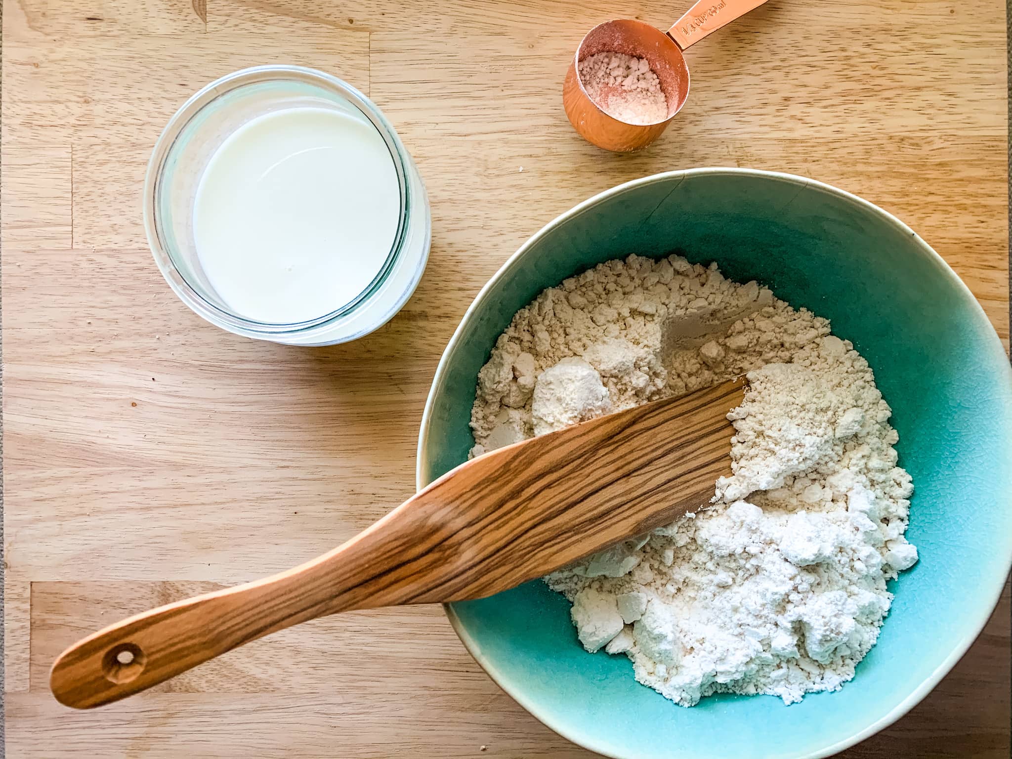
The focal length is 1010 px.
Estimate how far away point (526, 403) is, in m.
0.409
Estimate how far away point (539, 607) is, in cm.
41.1
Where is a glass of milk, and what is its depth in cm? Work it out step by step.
Position in the image: (285, 207)
Opposite edges: (174, 116), (403, 303)
Size in pixels = √((403 - 174)² + (303 - 116)²) = 296 px
True size ≈ 11.6 cm
Depth = focal length × true size / size in pixels = 1010 × 11.6 / 296 = 39.6 cm
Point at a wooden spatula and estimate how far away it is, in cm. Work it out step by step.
Position in the image: (444, 541)
Opposite edges: (55, 688), (733, 430)
Size in pixels = √((733 - 55)² + (688 - 430)²) = 725 px
True size ≈ 26.5 cm
Depth = focal length × true size / size in pixels = 1010 × 26.5 / 725 = 36.9 cm
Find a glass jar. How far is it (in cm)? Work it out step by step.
Position in the image: (196, 155)
Opposite edges: (170, 120), (403, 305)
Size in pixels = √((403 - 170)² + (305 - 120)²) = 298 px
True size ≈ 11.5 cm
Depth = focal length × true size / size in pixels = 1010 × 11.5 / 298 = 39.0 cm
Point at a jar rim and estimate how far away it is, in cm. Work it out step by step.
Position in the image: (166, 154)
Opposite edges: (196, 312), (332, 75)
Size in pixels = √((332 - 196)² + (312 - 75)²) = 273 px
True size ≈ 10.4 cm
Depth = focal length × true size / size in pixels = 1010 × 10.4 / 273 = 38.5 cm
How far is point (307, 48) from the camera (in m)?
0.420
